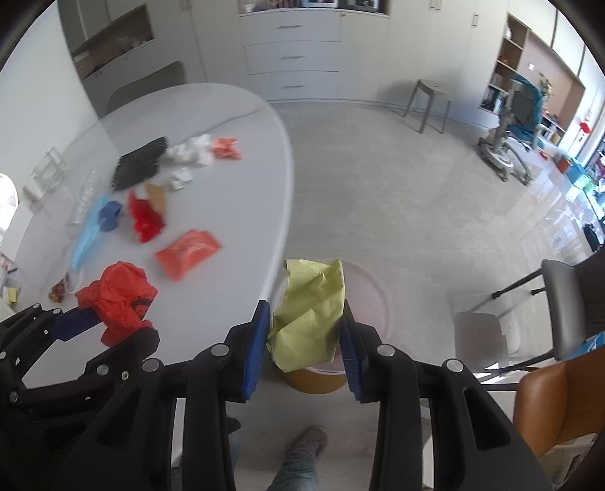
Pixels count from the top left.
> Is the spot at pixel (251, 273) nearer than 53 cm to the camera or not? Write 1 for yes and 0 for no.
1
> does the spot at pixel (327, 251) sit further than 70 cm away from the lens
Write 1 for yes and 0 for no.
1
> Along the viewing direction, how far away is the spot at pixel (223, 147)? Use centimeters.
36.7 cm
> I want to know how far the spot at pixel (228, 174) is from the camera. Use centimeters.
35.3 cm
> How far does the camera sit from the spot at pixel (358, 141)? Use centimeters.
157.9 cm
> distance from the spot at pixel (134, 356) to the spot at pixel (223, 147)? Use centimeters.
36.4 cm
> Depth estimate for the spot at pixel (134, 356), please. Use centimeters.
8.9 cm
